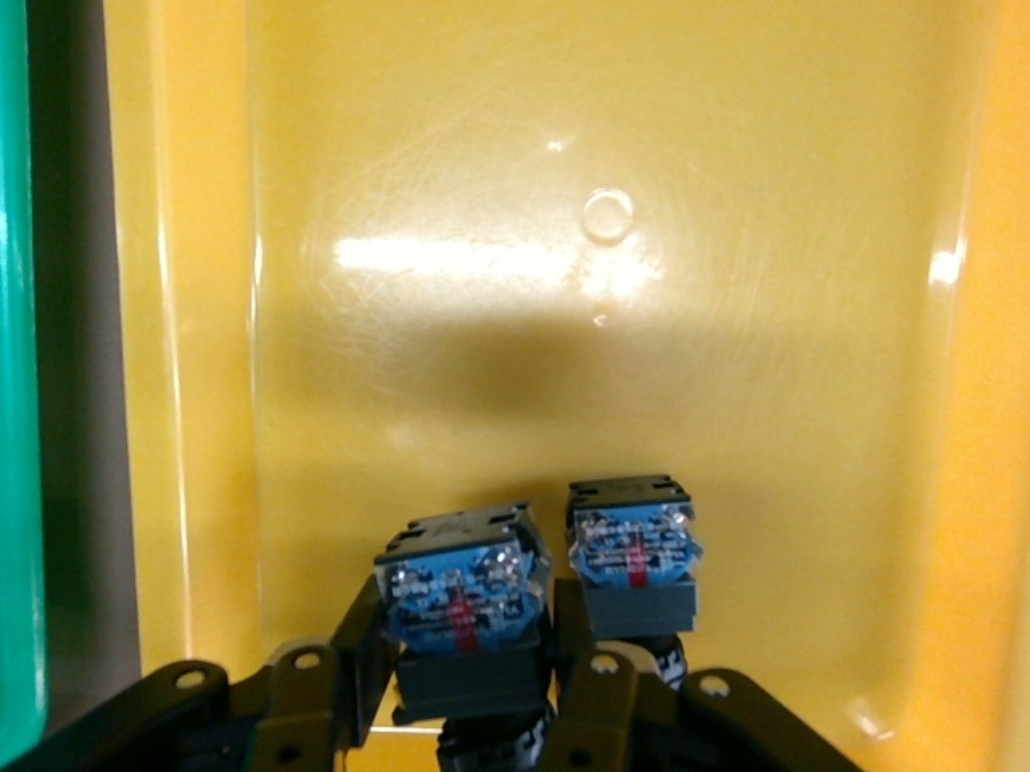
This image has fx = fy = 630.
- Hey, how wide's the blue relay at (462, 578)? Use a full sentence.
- The real width of the blue relay at (462, 578) is roughly 0.040 metres.
